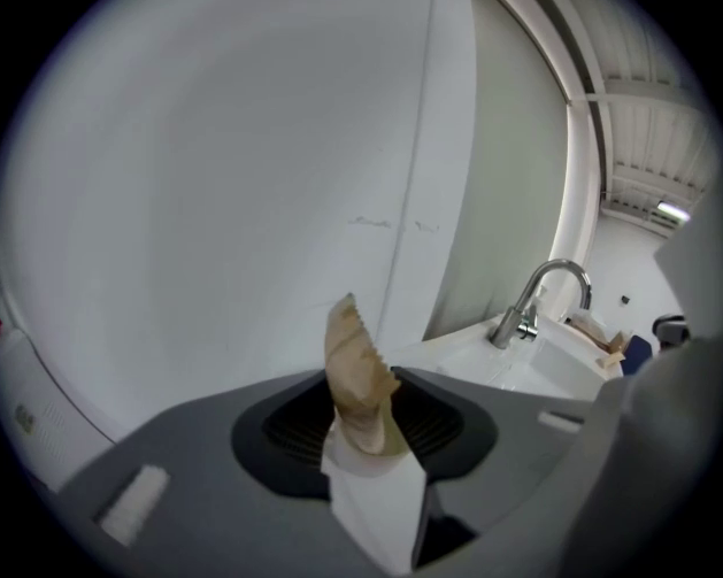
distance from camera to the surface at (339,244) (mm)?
about 175 mm

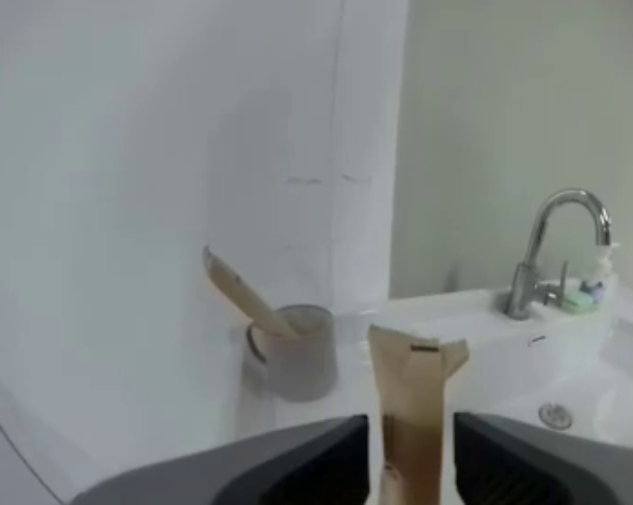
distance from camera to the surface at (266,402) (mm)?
about 300 mm

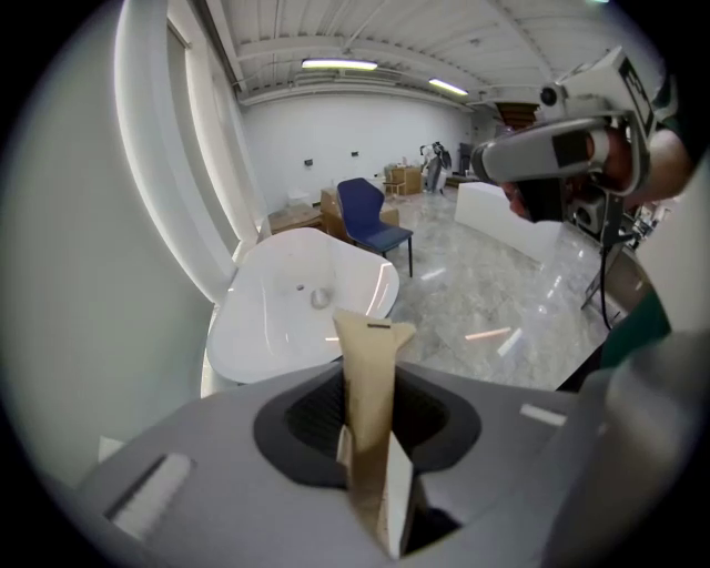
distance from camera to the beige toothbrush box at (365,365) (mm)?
about 89 mm

